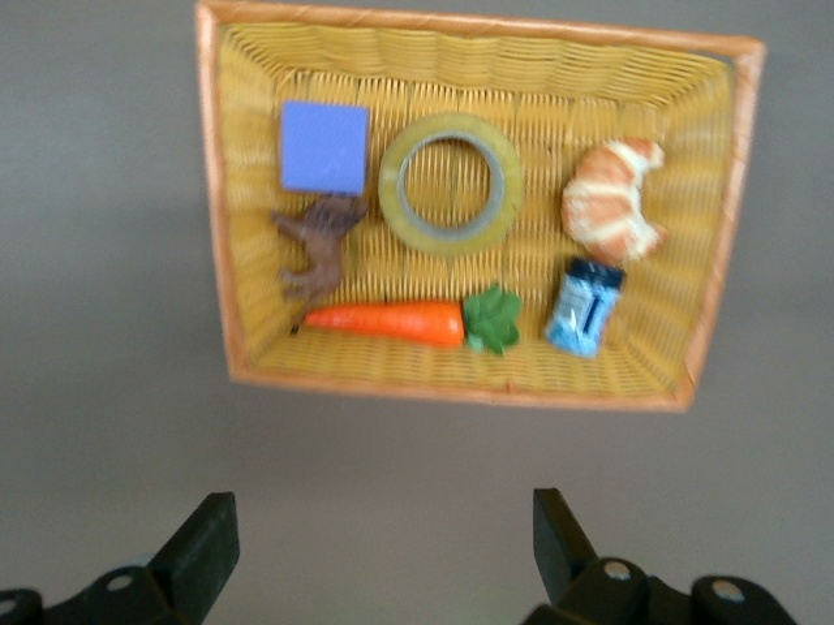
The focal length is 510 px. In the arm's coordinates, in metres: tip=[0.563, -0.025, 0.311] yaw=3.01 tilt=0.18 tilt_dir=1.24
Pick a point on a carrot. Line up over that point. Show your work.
Carrot: pixel (421, 322)
Spot straight below the gripper: (416, 282)
Offset right in the image ~ 0.005 m
Offset up in the image ~ -0.029 m
Image right, in the arm's axes = (cos(yaw), sin(yaw)) = (cos(3.01), sin(3.01)) = (-0.991, 0.131)
Image up, in the arm's axes = (-sin(yaw), cos(yaw)) = (-0.131, -0.991)
Move = offset right * image right + offset up * image up = 0.005 * (-0.991, 0.131) + (-0.029) * (-0.131, -0.991) = (-0.001, 0.029) m
New position = tip + move = (0.563, -0.025) + (-0.001, 0.029) = (0.562, 0.004) m
Length of the move = sqrt((-0.001)**2 + 0.029**2) = 0.029 m
Lined up to begin with (within 0.02 m)? 0.029 >= 0.02, so no
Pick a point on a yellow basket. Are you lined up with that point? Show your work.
Yellow basket: pixel (566, 87)
Spot straight below the gripper: (416, 282)
Offset right in the image ~ 0.120 m
Offset up in the image ~ 0.160 m
Image right, in the arm's axes = (cos(yaw), sin(yaw)) = (cos(3.01), sin(3.01)) = (-0.991, 0.131)
Image up, in the arm's axes = (-sin(yaw), cos(yaw)) = (-0.131, -0.991)
Move = offset right * image right + offset up * image up = 0.120 * (-0.991, 0.131) + 0.160 * (-0.131, -0.991) = (-0.140, -0.143) m
New position = tip + move = (0.563, -0.025) + (-0.140, -0.143) = (0.423, -0.168) m
Length of the move = sqrt((-0.140)**2 + (-0.143)**2) = 0.200 m
Lined up (within 0.02 m)? 0.200 >= 0.02, so no
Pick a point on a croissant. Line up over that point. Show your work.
Croissant: pixel (603, 220)
Spot straight below the gripper: (416, 282)
Offset right in the image ~ 0.149 m
Offset up in the image ~ 0.059 m
Image right, in the arm's axes = (cos(yaw), sin(yaw)) = (cos(3.01), sin(3.01)) = (-0.991, 0.131)
Image up, in the arm's axes = (-sin(yaw), cos(yaw)) = (-0.131, -0.991)
Move = offset right * image right + offset up * image up = 0.149 * (-0.991, 0.131) + 0.059 * (-0.131, -0.991) = (-0.155, -0.039) m
New position = tip + move = (0.563, -0.025) + (-0.155, -0.039) = (0.408, -0.064) m
Length of the move = sqrt((-0.155)**2 + (-0.039)**2) = 0.160 m
Lined up to begin with (within 0.02 m)? 0.160 >= 0.02, so no
